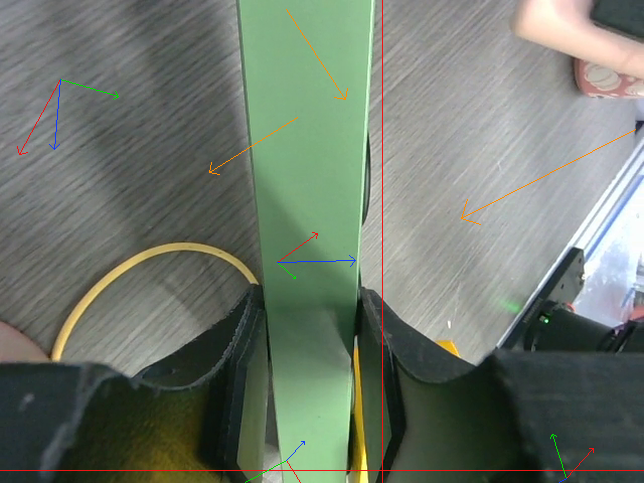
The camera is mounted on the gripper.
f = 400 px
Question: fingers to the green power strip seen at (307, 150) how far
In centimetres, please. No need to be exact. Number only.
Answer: 7

